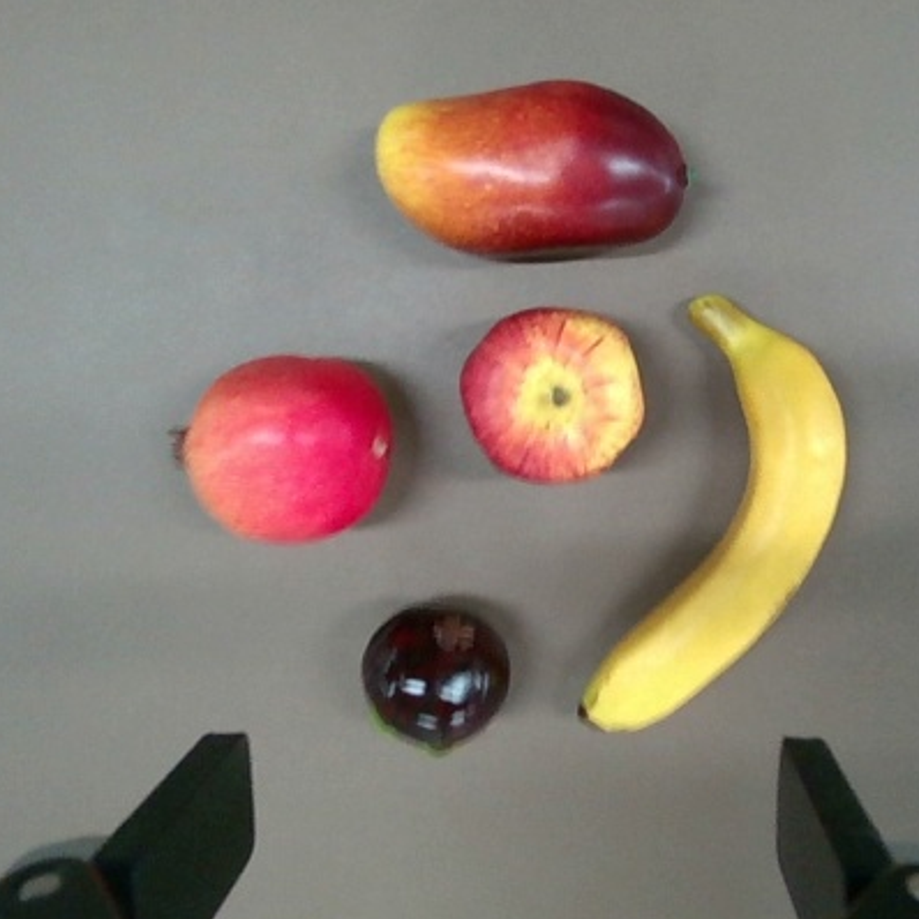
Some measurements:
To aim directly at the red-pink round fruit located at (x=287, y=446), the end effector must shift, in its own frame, up.
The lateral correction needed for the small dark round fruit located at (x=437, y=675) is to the left.
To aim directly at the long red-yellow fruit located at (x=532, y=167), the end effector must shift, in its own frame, up.
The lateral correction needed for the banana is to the right.
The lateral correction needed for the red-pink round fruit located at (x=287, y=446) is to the left.
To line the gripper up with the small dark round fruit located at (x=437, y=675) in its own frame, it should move 1.7 in left and 1.8 in down.
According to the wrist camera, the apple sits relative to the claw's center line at 2.7 in up.
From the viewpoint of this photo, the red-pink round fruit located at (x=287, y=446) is 13.0 in away.
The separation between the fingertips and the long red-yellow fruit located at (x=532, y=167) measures 9.2 in.
